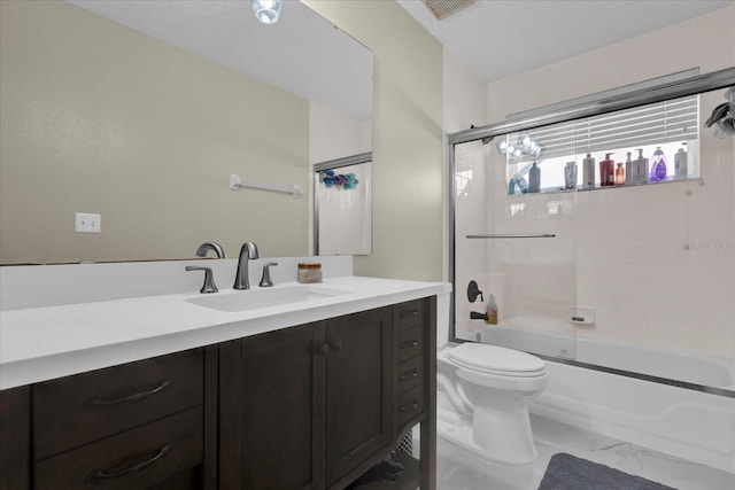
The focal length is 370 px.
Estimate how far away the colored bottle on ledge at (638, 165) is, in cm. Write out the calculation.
Opposite edges: (639, 148), (639, 183)
True span ≈ 23.7 cm
Span in the image = 183 - 148 = 35 px
Depth = focal length · true span / span in the image = 370 · 23.7 / 35 = 250.5 cm
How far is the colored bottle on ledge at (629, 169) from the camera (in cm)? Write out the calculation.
Opposite edges: (628, 151), (629, 183)
True span ≈ 22.0 cm
Span in the image = √((629 - 628)² + (183 - 151)²) = 32 px
Depth = focal length · true span / span in the image = 370 · 22.0 / 32 = 254.4 cm
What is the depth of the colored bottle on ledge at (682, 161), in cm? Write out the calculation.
Opposite edges: (682, 143), (682, 179)
True span ≈ 22.8 cm
Span in the image = 179 - 143 = 36 px
Depth = focal length · true span / span in the image = 370 · 22.8 / 36 = 234.3 cm
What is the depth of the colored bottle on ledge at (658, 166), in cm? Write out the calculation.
Opposite edges: (659, 146), (655, 182)
True span ≈ 23.6 cm
Span in the image = √((659 - 655)² + (182 - 146)²) = 36 px
Depth = focal length · true span / span in the image = 370 · 23.6 / 36 = 242.6 cm
